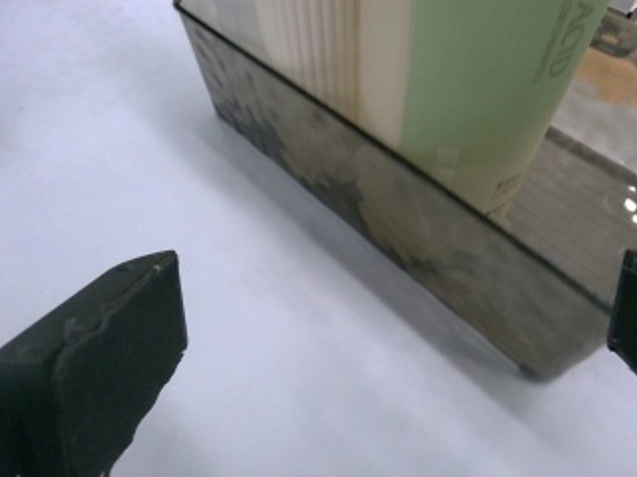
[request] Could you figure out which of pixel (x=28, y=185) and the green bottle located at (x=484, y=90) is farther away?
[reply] pixel (x=28, y=185)
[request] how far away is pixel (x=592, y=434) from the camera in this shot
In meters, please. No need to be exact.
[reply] 0.17
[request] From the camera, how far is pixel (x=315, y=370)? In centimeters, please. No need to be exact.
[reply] 20
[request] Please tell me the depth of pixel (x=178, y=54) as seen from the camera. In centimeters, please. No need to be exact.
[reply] 34
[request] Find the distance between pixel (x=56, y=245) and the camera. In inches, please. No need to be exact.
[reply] 10
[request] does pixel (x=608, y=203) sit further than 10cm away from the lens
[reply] yes
